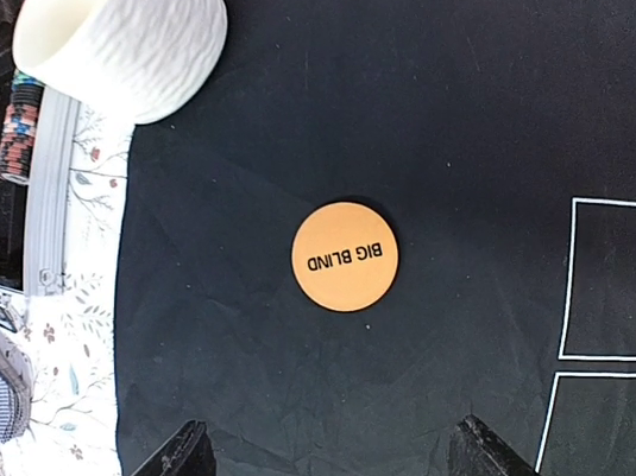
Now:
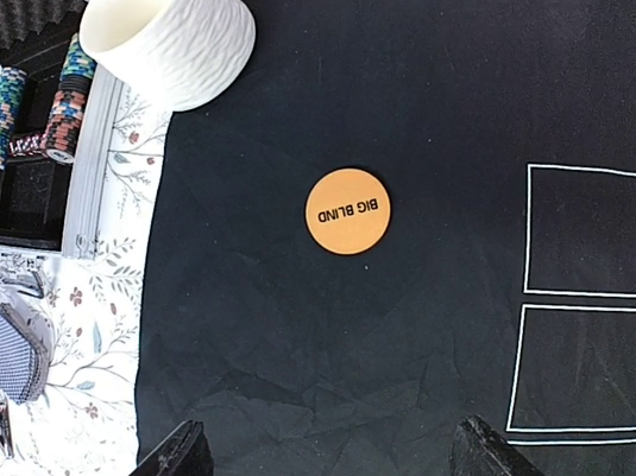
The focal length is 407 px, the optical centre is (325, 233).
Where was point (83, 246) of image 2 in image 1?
[49, 281]
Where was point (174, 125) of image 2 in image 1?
[136, 140]
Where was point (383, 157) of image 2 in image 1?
[388, 186]
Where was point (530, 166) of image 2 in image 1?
[576, 201]
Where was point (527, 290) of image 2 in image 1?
[562, 356]
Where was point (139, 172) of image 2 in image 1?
[102, 196]
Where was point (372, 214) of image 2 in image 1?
[375, 262]
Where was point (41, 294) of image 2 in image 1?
[14, 329]
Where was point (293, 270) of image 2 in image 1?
[279, 325]
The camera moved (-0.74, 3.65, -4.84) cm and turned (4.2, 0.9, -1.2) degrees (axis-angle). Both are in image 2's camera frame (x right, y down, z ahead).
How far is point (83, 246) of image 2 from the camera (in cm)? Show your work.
In image 1: (49, 281)
Lens distortion: too large to triangulate
Estimated depth ≈ 27.6 cm
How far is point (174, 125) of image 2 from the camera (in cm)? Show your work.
In image 1: (136, 140)
Lens distortion: too large to triangulate
Estimated depth ≈ 27.6 cm
